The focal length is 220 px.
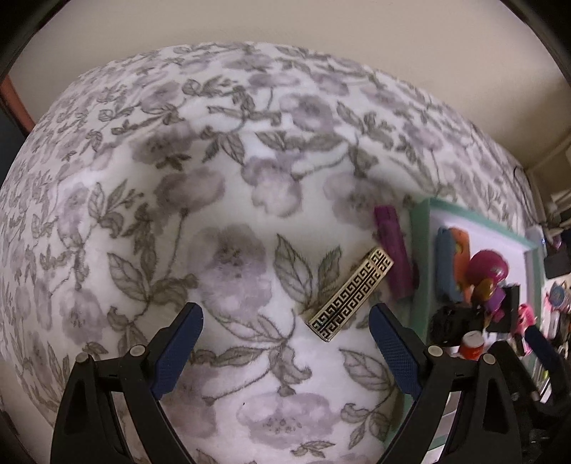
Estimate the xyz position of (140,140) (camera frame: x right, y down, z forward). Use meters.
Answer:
(-0.155, -0.112, 0.178)

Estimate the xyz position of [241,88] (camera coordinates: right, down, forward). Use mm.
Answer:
(-54, -194, 217)

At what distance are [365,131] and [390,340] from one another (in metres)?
0.214

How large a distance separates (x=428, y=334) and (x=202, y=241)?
7.76 inches

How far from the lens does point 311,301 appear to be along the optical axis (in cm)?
15.7

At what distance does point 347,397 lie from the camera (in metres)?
0.137

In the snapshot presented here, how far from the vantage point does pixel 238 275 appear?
158 millimetres

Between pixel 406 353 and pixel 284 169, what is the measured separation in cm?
16.7

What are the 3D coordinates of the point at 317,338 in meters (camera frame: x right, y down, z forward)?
(0.024, 0.068, 0.149)

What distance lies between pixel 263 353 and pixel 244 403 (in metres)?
0.044

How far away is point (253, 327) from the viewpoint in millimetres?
148

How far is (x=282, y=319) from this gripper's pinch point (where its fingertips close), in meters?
0.028

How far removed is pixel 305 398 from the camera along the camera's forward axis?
0.135m

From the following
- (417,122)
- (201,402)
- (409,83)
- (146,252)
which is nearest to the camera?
(201,402)

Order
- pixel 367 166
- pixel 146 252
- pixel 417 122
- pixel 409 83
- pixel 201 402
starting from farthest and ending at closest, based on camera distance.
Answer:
pixel 409 83
pixel 417 122
pixel 367 166
pixel 146 252
pixel 201 402

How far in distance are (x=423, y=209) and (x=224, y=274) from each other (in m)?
0.172

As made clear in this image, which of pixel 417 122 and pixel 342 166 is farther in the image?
pixel 417 122

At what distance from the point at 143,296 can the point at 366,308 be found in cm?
17.7

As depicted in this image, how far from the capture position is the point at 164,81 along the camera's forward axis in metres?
0.222

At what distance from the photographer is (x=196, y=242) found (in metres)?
0.161

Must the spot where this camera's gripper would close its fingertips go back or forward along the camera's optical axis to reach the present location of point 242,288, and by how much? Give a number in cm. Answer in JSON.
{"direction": "forward", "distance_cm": 2.5}

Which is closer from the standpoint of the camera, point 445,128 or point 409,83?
point 445,128

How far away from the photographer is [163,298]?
0.481ft

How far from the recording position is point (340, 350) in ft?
0.485

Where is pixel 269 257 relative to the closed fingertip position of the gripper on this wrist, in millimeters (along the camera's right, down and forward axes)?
(-11, -26, 33)

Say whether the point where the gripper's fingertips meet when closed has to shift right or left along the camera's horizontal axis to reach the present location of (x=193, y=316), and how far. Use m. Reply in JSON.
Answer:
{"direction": "left", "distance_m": 0.047}

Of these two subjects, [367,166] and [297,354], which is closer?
[297,354]
